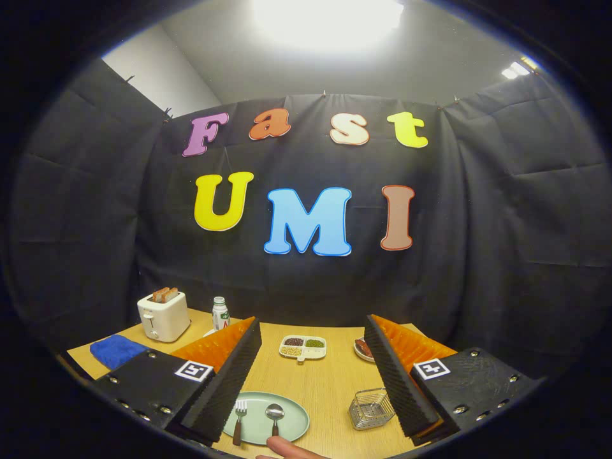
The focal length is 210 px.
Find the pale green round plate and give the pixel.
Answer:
(293, 426)

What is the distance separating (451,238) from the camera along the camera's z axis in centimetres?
74.1

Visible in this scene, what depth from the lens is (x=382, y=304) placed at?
2.545 ft

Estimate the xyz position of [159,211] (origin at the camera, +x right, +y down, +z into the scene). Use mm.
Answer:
(-820, -127, 961)

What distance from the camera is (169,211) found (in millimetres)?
950

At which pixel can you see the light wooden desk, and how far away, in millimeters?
[330,382], 399 millimeters

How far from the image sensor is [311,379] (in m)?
0.415

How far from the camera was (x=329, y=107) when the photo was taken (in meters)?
0.904

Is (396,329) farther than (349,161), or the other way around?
(349,161)

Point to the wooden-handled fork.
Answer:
[239, 412]

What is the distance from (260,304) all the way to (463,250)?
3.056ft

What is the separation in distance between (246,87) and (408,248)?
2.494m

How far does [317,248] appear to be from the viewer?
82.2 centimetres

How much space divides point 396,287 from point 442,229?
1.148ft

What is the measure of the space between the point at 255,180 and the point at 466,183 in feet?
3.233

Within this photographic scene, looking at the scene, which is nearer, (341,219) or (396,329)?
(396,329)

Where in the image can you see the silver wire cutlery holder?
(370, 408)

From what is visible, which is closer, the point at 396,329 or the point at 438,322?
the point at 396,329

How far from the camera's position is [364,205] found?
32.45 inches

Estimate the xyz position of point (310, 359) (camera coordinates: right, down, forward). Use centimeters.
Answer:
(1.2, 45.4, 51.9)

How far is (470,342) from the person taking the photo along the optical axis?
0.536 metres
